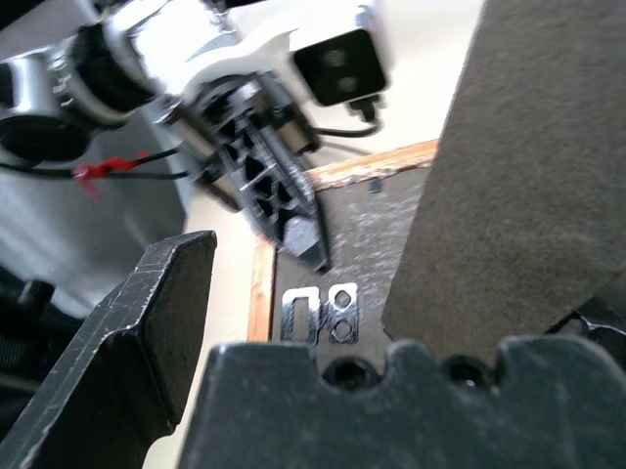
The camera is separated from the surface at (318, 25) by 0.16 metres.
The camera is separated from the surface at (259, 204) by 0.16 metres.
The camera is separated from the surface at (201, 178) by 0.17 metres.
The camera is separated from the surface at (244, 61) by 0.17 metres.
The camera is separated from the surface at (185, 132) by 0.17 metres.
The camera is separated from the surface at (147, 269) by 0.07 metres.
